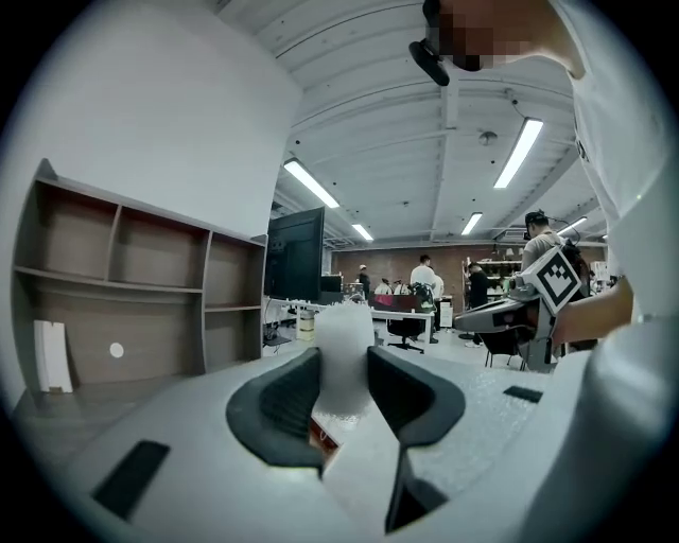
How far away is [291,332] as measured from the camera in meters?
3.532

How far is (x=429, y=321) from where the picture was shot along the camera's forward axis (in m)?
2.115

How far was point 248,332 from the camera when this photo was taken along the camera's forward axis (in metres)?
0.684

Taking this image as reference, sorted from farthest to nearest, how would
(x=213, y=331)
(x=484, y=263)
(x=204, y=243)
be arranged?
(x=484, y=263)
(x=213, y=331)
(x=204, y=243)

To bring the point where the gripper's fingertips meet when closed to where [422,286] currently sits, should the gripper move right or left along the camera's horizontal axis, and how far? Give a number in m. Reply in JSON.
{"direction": "right", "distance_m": 1.228}

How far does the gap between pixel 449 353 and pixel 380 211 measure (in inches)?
128.70

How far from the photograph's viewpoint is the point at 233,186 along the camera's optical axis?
63.5 cm

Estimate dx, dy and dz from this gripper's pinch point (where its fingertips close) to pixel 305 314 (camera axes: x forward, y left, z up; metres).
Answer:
(3.026, 0.719, -0.840)

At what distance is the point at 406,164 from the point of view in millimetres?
2064

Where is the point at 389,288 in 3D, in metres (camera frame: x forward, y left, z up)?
(2.494, -0.795, -0.299)

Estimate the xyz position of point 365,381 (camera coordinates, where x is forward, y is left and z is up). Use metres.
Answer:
(0.093, -0.017, -0.074)

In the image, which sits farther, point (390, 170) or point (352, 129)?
point (390, 170)

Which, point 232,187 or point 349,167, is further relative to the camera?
point 349,167

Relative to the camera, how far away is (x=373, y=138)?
1663 millimetres

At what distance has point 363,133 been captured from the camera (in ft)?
5.230

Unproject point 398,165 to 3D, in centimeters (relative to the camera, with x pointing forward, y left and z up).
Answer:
(210.8, -88.3, 159.1)

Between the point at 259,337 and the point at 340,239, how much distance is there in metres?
4.462

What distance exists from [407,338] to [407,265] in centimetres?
243.2

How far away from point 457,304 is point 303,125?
5.583 meters

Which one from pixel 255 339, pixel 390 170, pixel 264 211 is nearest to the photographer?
pixel 255 339

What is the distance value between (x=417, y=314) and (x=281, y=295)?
1838 millimetres

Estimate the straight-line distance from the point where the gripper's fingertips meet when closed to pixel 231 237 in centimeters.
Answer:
64.9

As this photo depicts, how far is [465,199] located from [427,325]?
2.629 meters

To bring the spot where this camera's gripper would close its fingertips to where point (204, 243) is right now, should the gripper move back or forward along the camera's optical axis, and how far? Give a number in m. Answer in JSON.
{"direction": "forward", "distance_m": 0.366}

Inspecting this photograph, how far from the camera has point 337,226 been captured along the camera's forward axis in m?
4.501

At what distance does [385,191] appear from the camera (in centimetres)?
280.2
